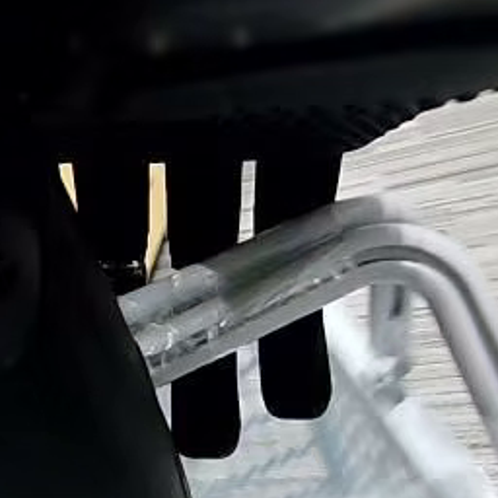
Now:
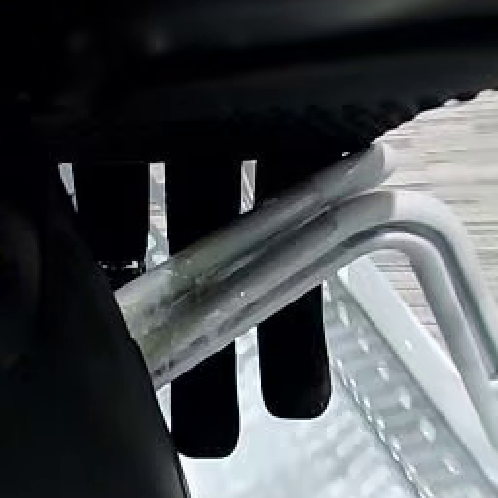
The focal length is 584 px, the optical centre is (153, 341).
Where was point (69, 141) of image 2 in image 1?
on the gripper
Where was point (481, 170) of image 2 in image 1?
out of view
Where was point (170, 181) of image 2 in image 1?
on the gripper
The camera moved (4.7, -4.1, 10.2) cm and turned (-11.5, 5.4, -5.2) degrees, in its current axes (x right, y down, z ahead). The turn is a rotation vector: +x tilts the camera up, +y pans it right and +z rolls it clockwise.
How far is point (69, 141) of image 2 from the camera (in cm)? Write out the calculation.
Match in image 1: it moves with the camera, so can't triangulate
Estimated depth: about 6.6 cm
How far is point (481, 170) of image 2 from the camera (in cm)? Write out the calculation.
Match in image 1: out of view, so can't triangulate
Estimated depth: about 93.4 cm
